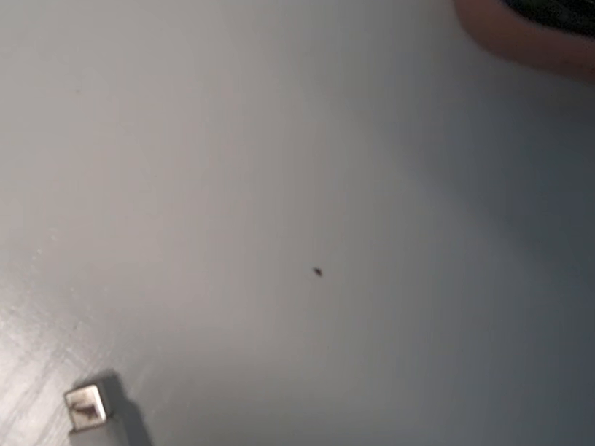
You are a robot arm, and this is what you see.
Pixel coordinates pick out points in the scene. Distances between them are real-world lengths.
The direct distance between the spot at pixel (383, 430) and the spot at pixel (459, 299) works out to 0.027 metres.
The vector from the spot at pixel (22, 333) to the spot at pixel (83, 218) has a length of 0.024 metres.
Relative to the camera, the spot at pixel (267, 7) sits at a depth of 0.094 metres.
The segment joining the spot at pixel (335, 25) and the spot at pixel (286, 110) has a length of 0.016 metres.
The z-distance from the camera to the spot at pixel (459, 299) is 0.101 metres.
